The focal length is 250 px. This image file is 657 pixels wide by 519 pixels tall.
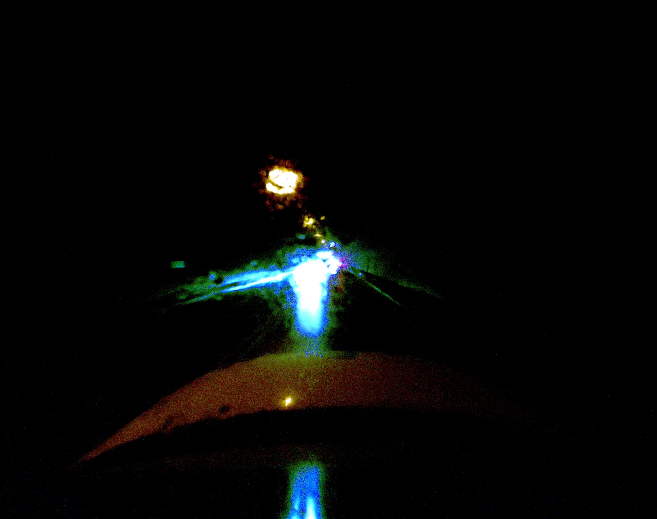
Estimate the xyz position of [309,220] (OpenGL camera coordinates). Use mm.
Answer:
(-2087, 3244, -21418)

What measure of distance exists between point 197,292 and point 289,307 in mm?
6007

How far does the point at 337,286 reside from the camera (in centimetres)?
2865

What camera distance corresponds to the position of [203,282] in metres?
12.7

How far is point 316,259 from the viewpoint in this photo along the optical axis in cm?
3347

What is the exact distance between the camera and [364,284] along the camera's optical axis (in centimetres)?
1519

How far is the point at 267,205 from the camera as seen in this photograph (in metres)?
15.2

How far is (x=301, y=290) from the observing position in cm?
1230

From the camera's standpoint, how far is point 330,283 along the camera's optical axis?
28.6 meters

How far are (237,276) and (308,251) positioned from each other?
55.9m

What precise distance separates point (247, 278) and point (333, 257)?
12.2 meters

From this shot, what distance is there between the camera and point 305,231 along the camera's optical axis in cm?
3060

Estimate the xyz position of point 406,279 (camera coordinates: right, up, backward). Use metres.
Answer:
(3.54, -1.02, -11.83)

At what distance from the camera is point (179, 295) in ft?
34.0

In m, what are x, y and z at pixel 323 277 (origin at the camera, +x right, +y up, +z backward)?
(-1.10, -2.26, -28.67)
